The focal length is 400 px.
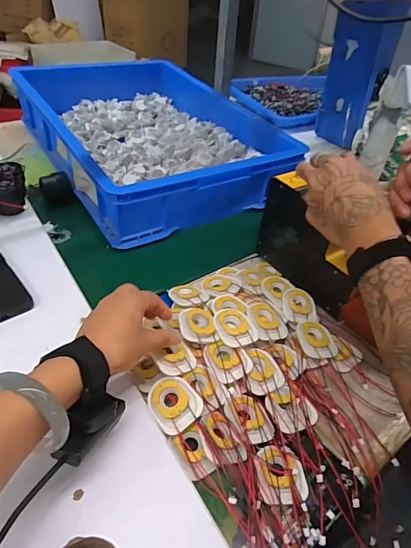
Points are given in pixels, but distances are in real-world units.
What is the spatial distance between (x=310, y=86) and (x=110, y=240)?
1.003m

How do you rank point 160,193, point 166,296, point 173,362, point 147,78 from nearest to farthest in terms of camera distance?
1. point 173,362
2. point 166,296
3. point 160,193
4. point 147,78

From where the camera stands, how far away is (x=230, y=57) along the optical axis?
3.098ft

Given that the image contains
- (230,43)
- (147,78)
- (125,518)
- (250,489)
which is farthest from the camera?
(147,78)

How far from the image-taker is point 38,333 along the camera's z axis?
0.477 metres

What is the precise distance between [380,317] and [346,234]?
10.4 centimetres

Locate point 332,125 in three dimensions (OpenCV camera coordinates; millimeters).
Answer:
(317, -372, 1009)

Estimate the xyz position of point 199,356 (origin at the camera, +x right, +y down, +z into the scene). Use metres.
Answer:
(-0.007, 0.096, 0.468)

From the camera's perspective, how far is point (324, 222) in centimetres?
46.5

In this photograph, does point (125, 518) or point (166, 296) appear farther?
point (166, 296)

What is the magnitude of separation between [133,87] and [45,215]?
1.664 ft

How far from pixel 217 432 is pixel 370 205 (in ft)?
0.947

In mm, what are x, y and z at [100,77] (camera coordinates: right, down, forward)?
(-273, -511, 1061)

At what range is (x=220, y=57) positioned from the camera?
94.9 cm

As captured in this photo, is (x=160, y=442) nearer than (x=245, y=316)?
Yes

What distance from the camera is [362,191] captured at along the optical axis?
434 millimetres

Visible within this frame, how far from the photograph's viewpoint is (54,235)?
694 millimetres

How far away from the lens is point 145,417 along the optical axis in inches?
16.14

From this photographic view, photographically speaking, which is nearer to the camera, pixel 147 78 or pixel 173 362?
pixel 173 362

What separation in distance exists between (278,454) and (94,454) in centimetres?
18.1

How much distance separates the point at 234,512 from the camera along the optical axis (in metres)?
0.356

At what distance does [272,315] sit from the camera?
1.727ft

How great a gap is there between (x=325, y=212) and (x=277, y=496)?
0.982ft
